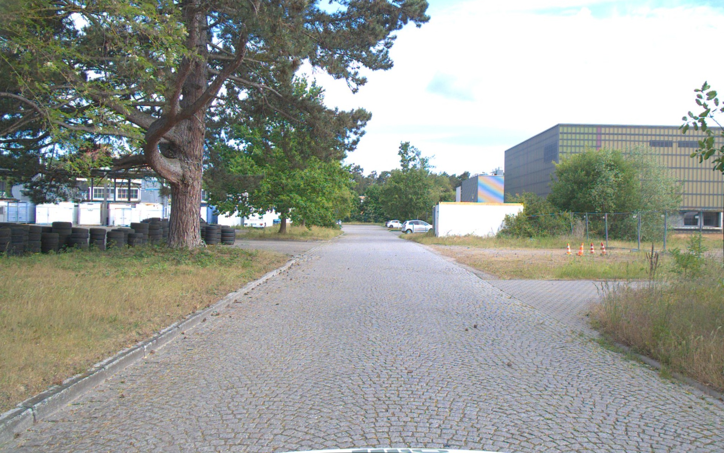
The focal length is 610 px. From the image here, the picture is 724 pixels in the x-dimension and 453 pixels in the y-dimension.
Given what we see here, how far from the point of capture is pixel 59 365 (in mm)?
5718

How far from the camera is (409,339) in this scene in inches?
319

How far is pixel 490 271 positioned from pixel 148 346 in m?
13.5

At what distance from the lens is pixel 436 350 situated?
737 centimetres

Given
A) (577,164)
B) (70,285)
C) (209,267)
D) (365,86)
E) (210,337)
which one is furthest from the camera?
(577,164)

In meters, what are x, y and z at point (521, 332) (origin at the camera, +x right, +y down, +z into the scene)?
(2.23, 1.51, 8.81)

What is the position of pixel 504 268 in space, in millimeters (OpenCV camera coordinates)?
(4764, 1502, 21198)

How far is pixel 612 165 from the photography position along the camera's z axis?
4389 cm

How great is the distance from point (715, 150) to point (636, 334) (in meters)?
2.45

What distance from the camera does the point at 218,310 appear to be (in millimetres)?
10470

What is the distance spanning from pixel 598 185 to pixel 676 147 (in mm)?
21539

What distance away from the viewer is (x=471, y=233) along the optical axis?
4382cm

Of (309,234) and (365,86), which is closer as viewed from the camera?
(365,86)

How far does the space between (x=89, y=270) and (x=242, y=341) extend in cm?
745

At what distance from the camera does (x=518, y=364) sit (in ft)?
22.0

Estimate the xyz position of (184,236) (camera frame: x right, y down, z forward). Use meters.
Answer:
(-5.68, 0.39, 18.89)

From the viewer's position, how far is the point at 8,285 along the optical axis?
9.82 m

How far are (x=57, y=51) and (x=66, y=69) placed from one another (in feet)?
0.73

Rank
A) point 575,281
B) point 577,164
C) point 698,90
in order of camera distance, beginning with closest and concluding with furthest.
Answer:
point 698,90 < point 575,281 < point 577,164

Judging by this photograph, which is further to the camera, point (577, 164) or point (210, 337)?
point (577, 164)

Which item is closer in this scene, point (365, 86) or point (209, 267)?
point (209, 267)

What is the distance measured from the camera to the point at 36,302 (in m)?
8.30

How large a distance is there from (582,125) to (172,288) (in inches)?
2132
